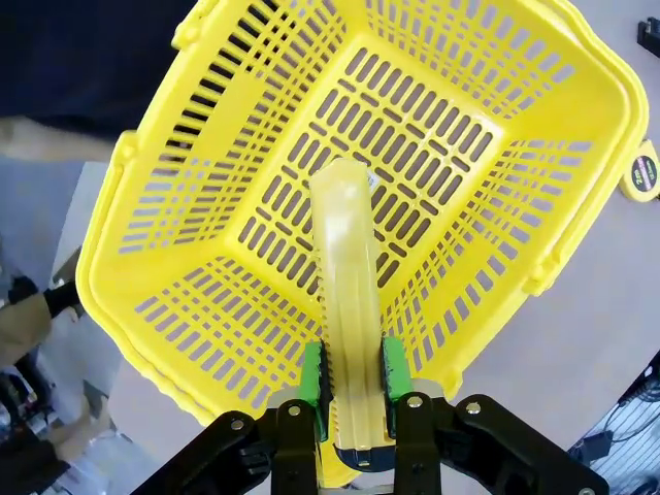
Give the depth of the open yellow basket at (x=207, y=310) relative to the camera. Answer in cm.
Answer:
It's roughly 32 cm from the lens.
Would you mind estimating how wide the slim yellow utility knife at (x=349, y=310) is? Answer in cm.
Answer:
Somewhere near 2 cm.
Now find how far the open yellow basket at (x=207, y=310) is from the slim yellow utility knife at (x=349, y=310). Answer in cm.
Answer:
My estimate is 22 cm.
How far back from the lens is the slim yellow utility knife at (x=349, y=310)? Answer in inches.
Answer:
Around 5 in.
